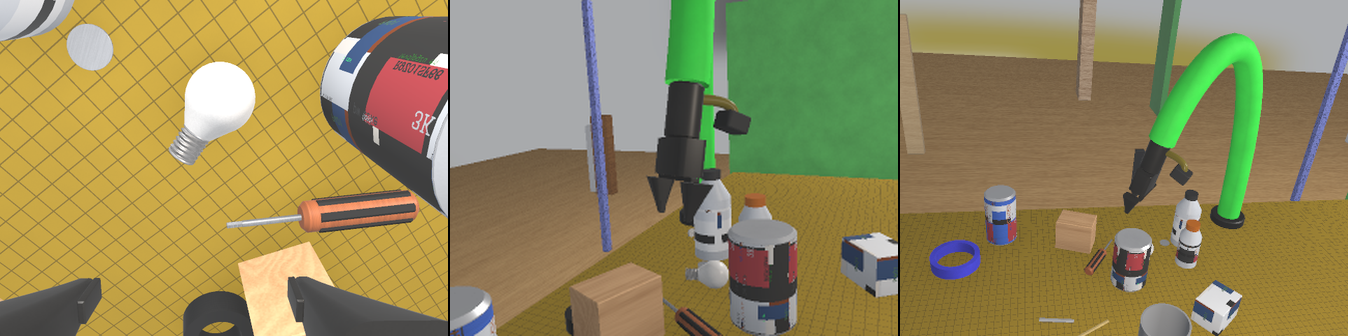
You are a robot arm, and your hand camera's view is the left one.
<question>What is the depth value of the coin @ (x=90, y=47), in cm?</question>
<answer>18</answer>
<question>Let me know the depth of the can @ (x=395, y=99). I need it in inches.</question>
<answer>5</answer>
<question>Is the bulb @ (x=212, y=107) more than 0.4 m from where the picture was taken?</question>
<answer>No.</answer>
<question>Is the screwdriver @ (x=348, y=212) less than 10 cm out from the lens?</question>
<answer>No.</answer>
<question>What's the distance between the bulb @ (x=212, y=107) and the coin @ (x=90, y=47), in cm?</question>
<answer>7</answer>
